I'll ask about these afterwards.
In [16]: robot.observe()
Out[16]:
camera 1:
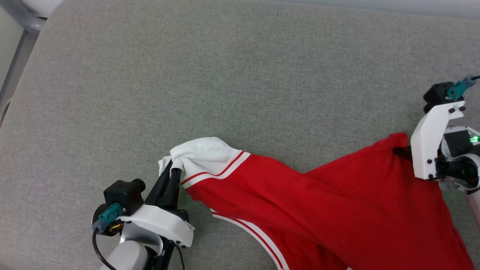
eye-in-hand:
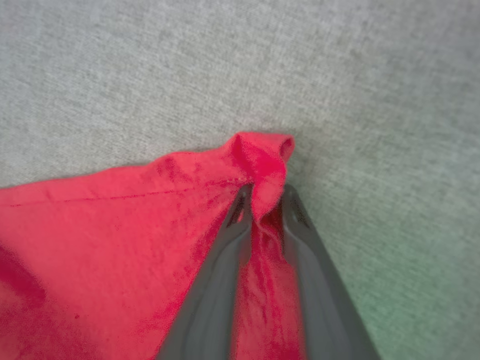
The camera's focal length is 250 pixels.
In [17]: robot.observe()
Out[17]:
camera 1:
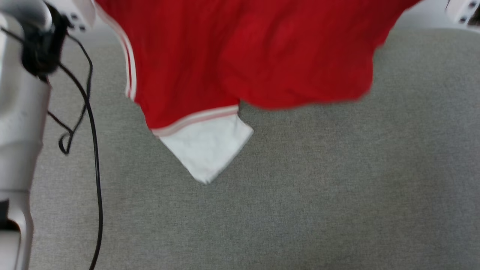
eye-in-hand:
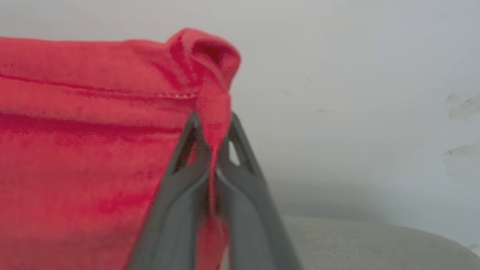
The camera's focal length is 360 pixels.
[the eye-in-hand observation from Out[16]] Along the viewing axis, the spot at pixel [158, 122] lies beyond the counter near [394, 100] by 2 cm.
